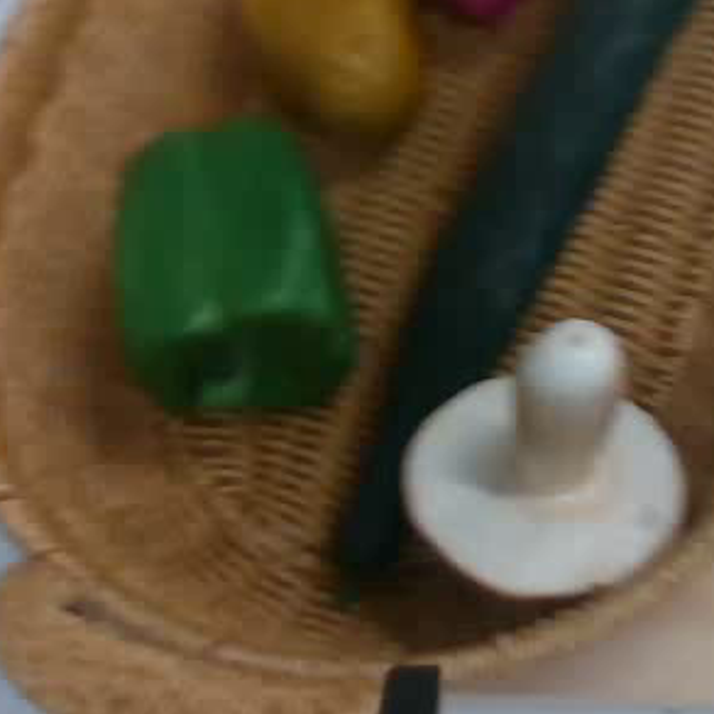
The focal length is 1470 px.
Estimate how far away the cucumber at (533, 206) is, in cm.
43.5
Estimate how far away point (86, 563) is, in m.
0.408
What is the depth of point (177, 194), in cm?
43.3
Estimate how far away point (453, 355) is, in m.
0.435
